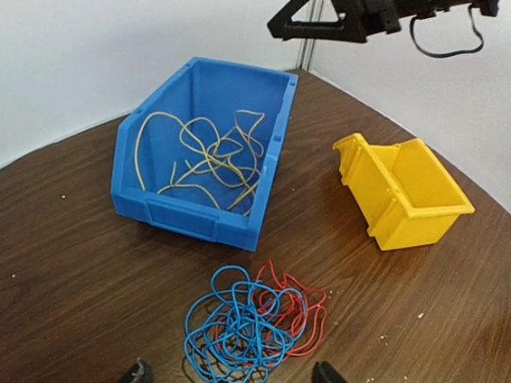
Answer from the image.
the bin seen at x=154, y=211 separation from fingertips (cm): 22.2
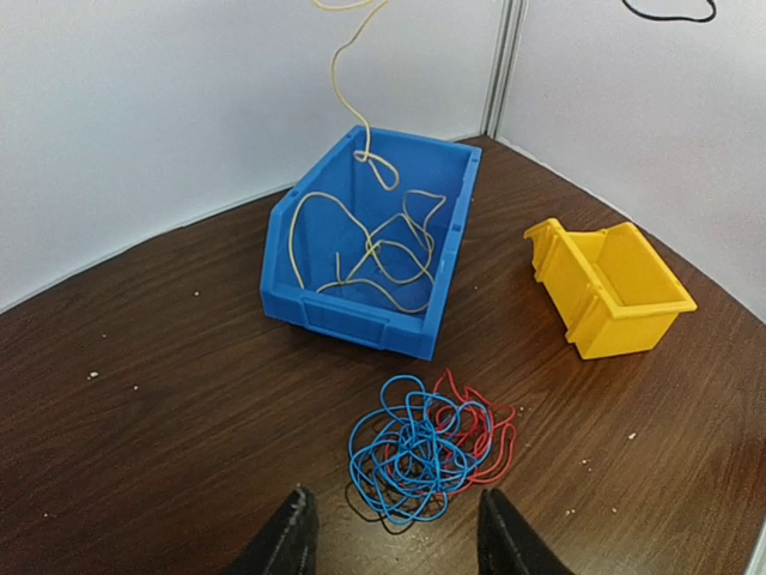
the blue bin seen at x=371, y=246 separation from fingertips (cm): 38.1
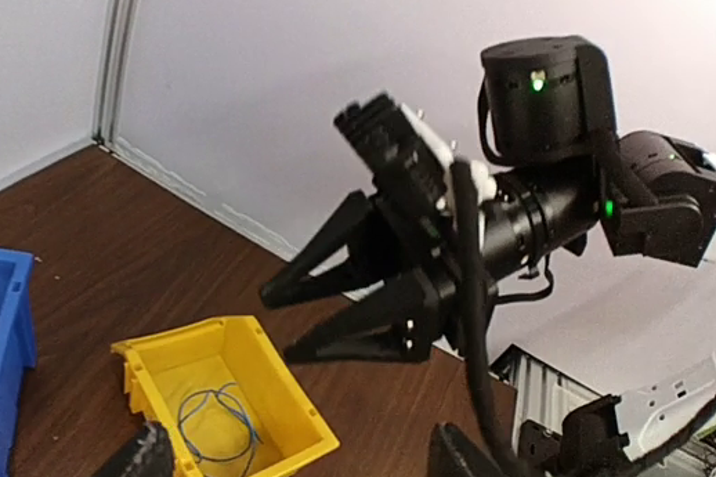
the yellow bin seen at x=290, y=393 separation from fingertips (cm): 28.5
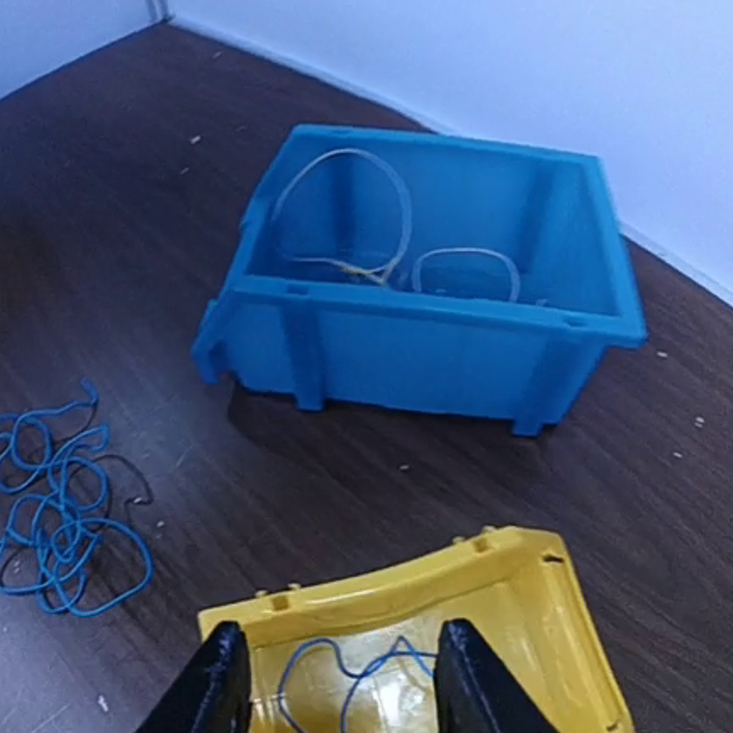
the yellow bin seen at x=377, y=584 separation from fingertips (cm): 13.7
